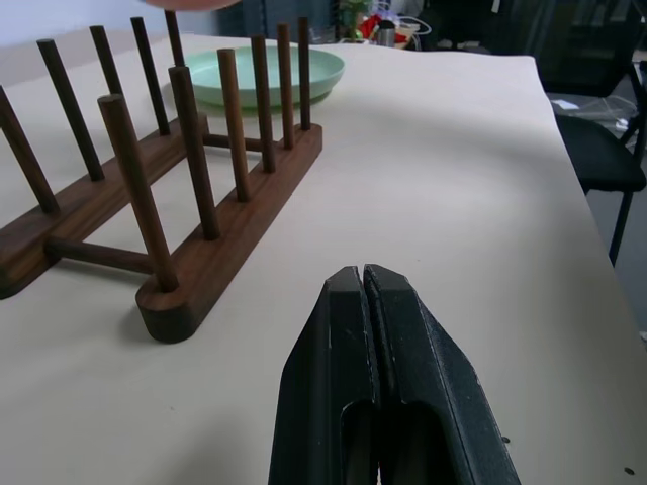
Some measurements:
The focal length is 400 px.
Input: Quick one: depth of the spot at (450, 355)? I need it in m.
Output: About 0.069 m from the camera.
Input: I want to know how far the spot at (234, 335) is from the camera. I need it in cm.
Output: About 17.1 cm.
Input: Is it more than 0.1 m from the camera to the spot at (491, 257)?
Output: yep
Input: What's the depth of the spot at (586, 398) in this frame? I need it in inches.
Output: That's 5.8 in.
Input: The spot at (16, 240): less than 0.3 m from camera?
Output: yep
